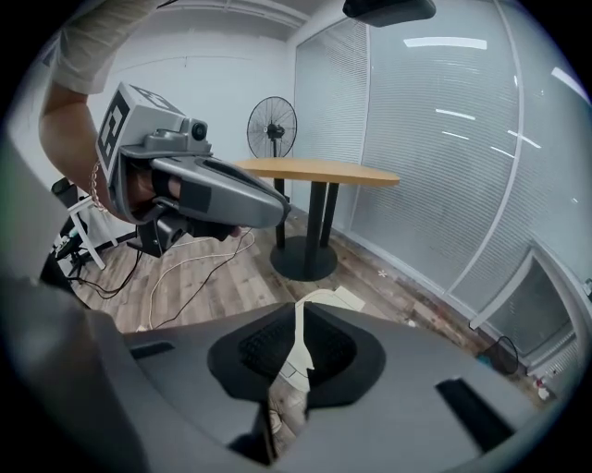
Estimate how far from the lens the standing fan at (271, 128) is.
~1.344 metres.

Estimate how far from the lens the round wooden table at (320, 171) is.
~0.398 metres.

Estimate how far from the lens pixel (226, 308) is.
~0.710 metres.

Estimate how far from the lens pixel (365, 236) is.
~1.240 metres.

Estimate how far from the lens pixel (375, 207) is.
~1.094 metres.

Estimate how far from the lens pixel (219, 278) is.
~0.880 metres.

